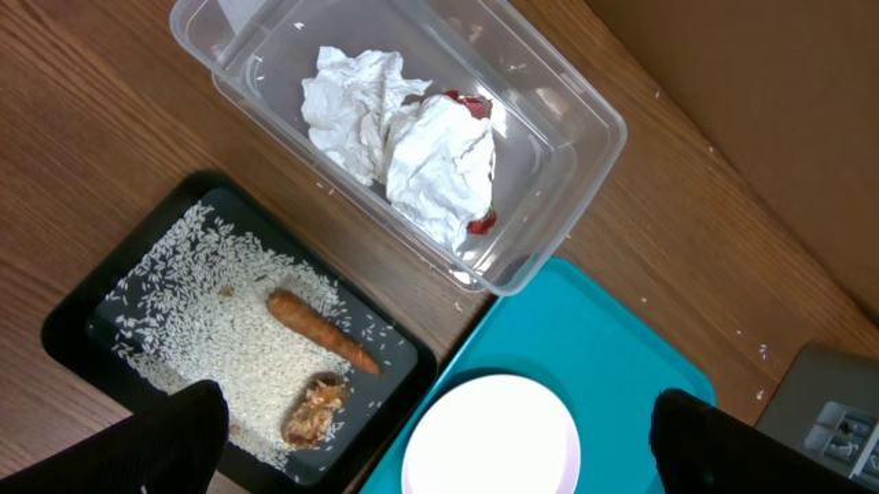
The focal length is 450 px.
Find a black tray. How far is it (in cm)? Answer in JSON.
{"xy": [80, 328], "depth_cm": 36.3}
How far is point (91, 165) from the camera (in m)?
0.37
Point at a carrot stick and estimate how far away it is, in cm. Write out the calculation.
Pixel: (291, 310)
Endpoints: (270, 295), (374, 374)
Size in pixels = sqrt((374 - 270)**2 + (374 - 295)**2) = 131 px
Real size ~ 11.8 cm
Depth = focal length * real size / size in pixels = 450 * 11.8 / 131 = 40.5 cm
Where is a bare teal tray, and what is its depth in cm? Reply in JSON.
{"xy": [559, 336], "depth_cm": 47.5}
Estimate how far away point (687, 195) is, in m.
0.52
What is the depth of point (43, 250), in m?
0.36
